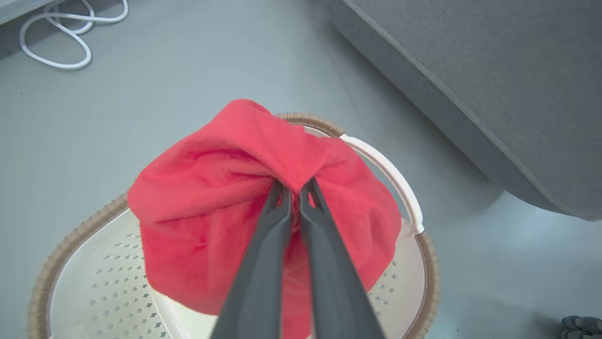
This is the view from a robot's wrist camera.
Question: The surface at <160, 314> is how far from the camera (cm)? Roughly is fine. Write numbers in words.
Answer: twenty-six centimetres

Question: I'd like the distance from the camera to the surface at <441, 151>. Give it in cm. Roughly is fine. Write numbers in words.
Answer: forty-two centimetres

Question: Camera distance of the surface at <120, 40> (cm)? Roughly is fine. Write numbers in words.
Answer: forty centimetres

